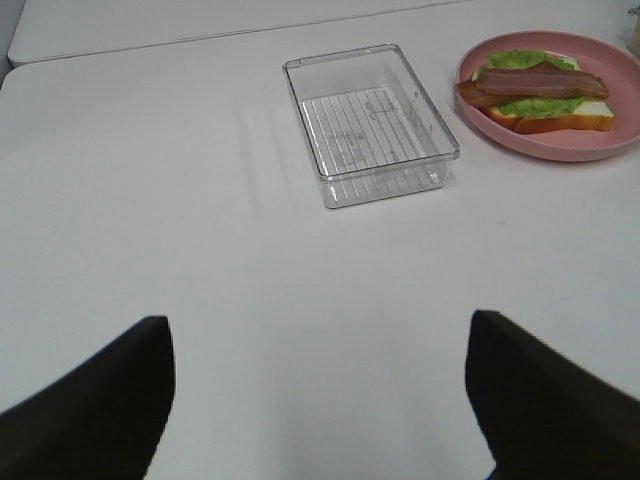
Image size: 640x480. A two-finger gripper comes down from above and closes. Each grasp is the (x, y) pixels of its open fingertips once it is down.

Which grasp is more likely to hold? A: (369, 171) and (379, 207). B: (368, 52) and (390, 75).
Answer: A

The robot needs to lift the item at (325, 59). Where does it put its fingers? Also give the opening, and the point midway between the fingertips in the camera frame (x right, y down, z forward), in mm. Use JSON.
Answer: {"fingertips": [[387, 103], [435, 98]], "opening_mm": 53, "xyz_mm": [102, -127, 539]}

